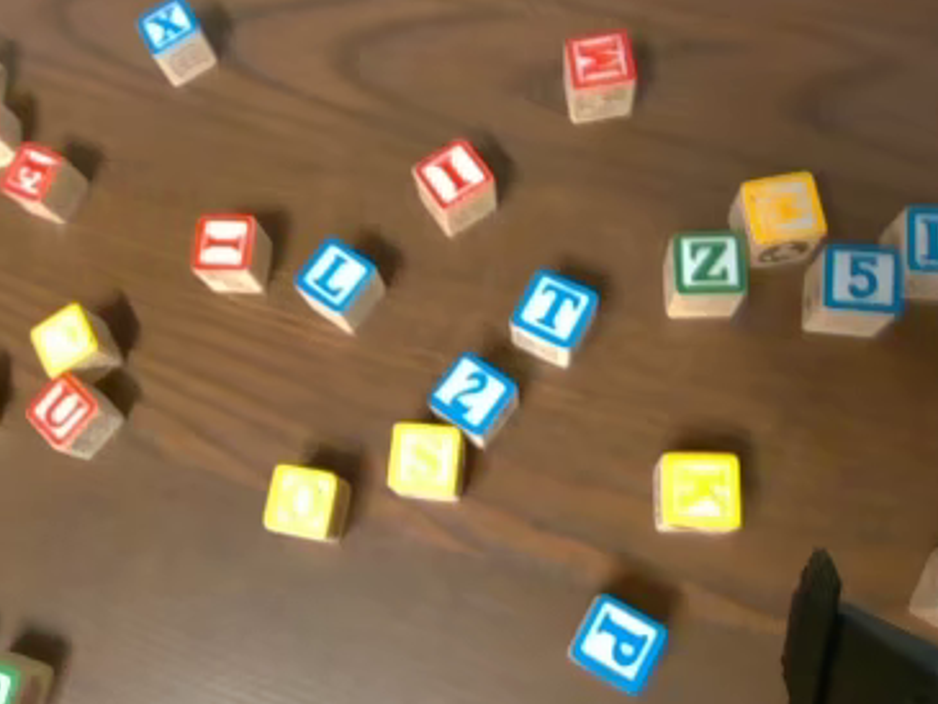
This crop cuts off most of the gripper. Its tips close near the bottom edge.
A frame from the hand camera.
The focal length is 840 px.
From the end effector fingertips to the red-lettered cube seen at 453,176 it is 33.9 centimetres.
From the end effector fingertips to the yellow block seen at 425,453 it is 27.7 centimetres.
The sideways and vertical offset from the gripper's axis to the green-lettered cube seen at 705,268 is 15.2 centimetres to the right and 2.9 centimetres down.
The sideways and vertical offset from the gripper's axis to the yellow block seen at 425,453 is 3.0 centimetres to the right and 10.6 centimetres down.
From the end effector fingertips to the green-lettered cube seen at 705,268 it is 32.2 centimetres.
